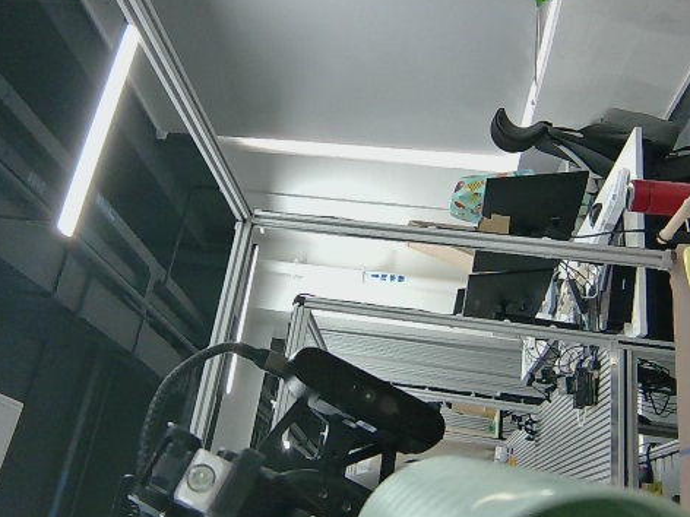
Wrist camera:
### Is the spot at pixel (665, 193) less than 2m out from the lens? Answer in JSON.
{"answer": true}

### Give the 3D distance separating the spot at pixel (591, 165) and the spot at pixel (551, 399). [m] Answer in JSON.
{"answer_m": 0.97}

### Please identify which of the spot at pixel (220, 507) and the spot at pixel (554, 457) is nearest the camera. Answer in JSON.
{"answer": "spot at pixel (220, 507)"}

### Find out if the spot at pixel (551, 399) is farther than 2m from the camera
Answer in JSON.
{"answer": true}

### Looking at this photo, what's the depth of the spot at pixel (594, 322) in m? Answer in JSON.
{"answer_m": 2.23}

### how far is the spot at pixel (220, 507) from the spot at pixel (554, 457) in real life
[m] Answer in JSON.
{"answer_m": 2.59}

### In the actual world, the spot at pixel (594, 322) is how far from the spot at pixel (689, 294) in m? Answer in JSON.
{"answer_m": 0.94}

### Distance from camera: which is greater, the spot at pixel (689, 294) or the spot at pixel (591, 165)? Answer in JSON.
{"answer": "spot at pixel (591, 165)"}

